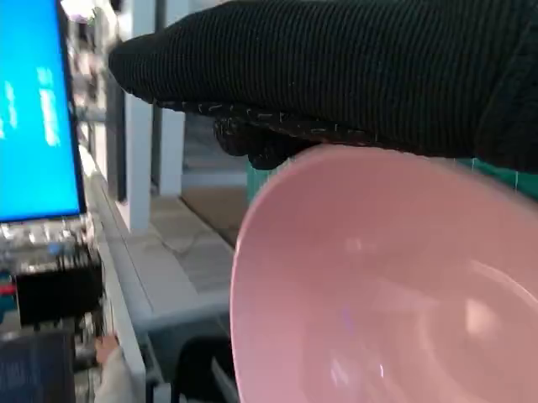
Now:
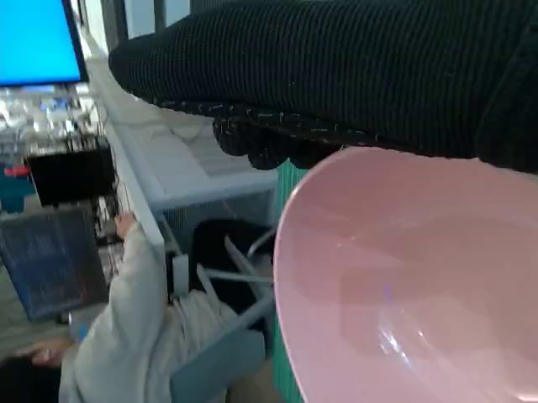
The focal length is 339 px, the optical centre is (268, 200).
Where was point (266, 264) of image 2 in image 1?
hidden
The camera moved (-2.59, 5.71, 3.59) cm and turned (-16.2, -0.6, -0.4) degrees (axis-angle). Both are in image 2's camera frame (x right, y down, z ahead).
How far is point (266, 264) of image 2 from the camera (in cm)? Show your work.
Same point in image 1: hidden, so can't triangulate
Estimated depth ≈ 126.6 cm
